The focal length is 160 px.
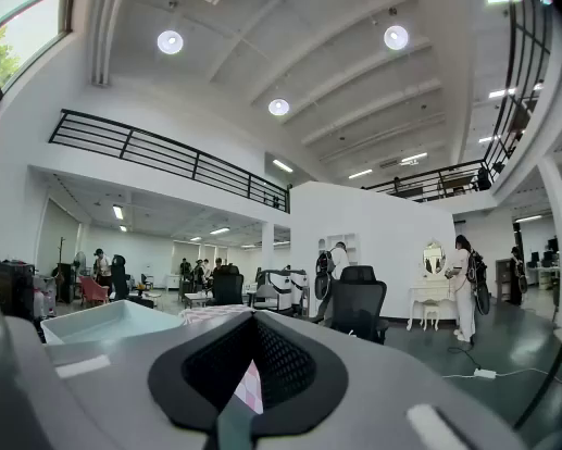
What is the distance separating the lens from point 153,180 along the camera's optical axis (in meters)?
2.511

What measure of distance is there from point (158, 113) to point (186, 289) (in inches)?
225.92

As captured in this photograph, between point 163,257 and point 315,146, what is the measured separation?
29.129 ft

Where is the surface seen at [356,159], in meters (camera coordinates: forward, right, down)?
(7.818, 3.787, -3.277)

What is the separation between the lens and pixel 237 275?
2649 millimetres

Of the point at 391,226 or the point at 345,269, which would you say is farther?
the point at 391,226

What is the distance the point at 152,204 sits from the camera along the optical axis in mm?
3447

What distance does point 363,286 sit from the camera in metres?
1.480

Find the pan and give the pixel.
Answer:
(111, 320)

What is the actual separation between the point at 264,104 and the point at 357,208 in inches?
179.84

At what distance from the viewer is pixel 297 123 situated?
19.685 ft

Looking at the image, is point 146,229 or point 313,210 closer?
point 313,210

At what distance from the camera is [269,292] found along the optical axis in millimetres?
3227

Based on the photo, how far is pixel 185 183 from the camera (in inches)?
117.56

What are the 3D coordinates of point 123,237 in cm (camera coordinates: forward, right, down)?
(542.2, -707.4, 46.7)

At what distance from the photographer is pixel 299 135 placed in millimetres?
6629

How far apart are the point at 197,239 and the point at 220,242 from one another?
114.6 cm

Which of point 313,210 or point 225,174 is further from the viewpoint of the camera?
point 313,210
